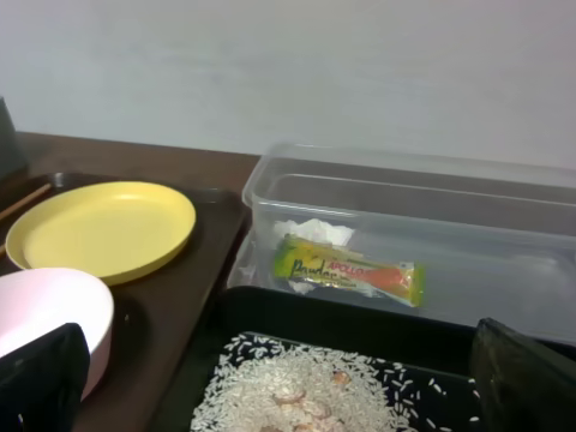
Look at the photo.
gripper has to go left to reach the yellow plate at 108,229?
Yep
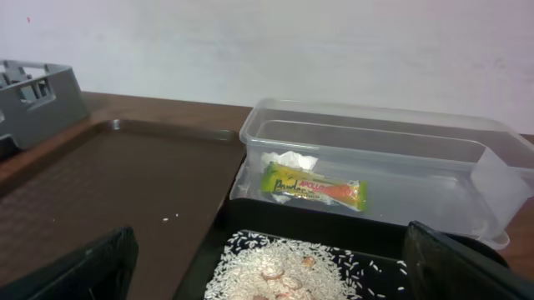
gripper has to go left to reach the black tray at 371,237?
Nope
